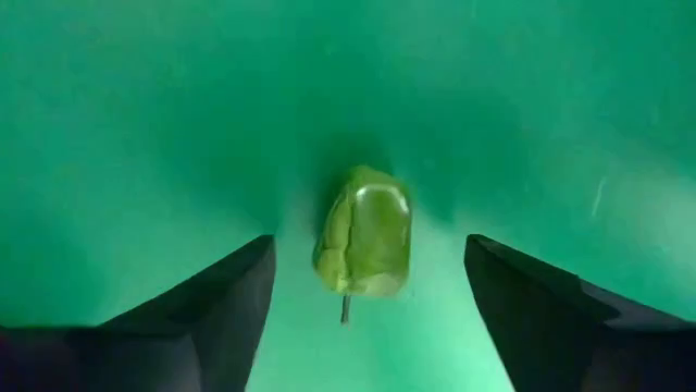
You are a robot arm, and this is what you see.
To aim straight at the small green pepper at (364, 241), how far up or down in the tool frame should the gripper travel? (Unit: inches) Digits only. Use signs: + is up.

0.4

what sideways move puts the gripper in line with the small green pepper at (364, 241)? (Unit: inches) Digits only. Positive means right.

-0.2

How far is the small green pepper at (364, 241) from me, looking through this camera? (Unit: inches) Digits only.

3.9

